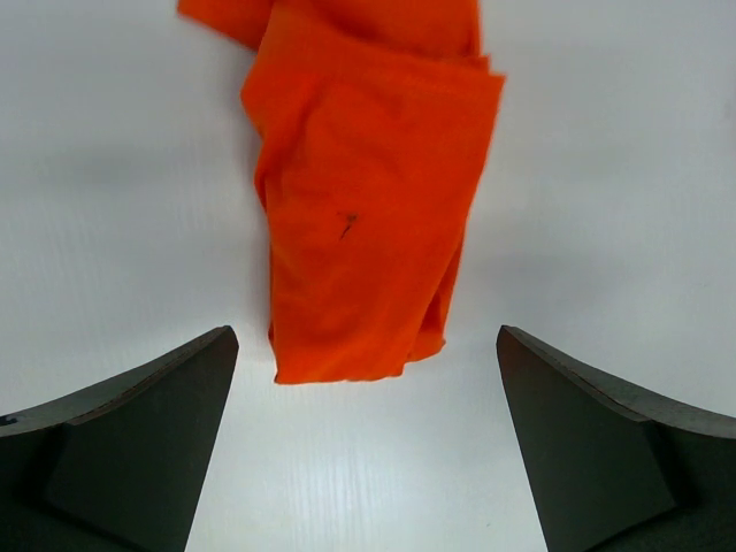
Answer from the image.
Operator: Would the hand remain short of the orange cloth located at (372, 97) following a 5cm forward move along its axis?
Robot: yes
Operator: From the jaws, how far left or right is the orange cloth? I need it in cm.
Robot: right: 0.2cm
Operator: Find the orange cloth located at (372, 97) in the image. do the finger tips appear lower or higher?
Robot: lower
